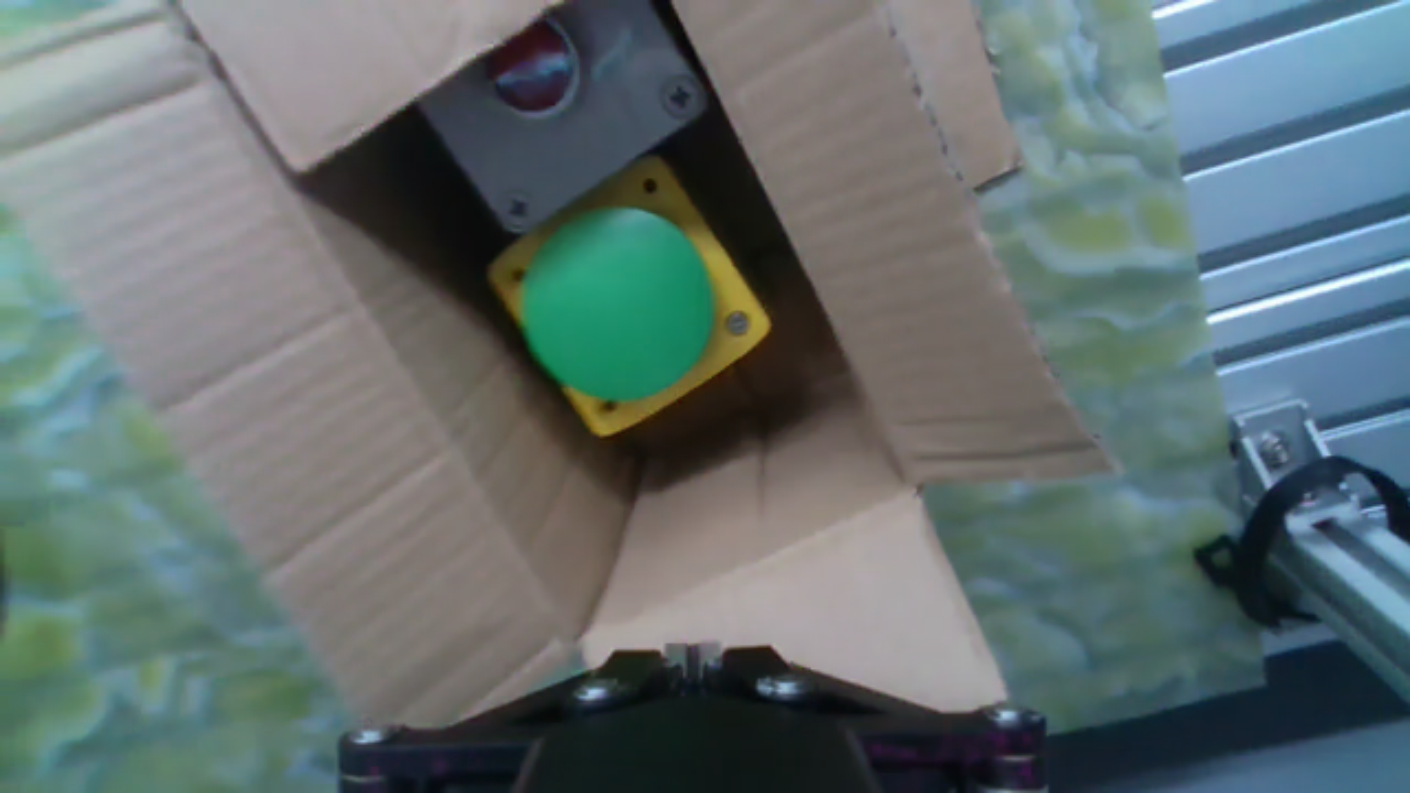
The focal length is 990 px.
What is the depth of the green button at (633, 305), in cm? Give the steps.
True span ≈ 5.8 cm
Edges: (521, 305), (712, 305)
Span in pixels = 712 − 521 = 191 px
Distance from the camera = focal length × true span / span in pixels = 990 × 5.8 / 191 = 30.1 cm
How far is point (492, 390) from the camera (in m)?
0.30
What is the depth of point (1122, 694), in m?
0.44
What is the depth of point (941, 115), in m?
0.37
